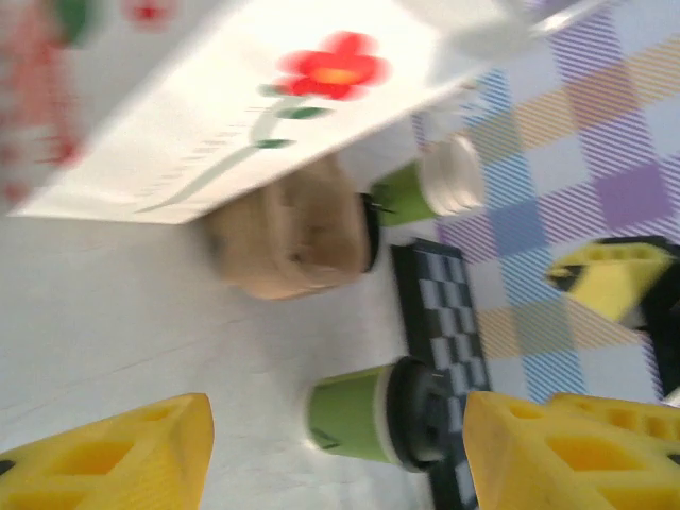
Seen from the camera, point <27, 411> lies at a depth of 22.5 centimeters.
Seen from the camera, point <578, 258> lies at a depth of 26.1 centimeters.
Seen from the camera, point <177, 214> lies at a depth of 29.7 centimeters.
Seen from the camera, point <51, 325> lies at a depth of 24.4 centimeters.
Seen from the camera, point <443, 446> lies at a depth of 32.2 centimeters.
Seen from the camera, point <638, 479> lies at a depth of 5.7 centimeters.
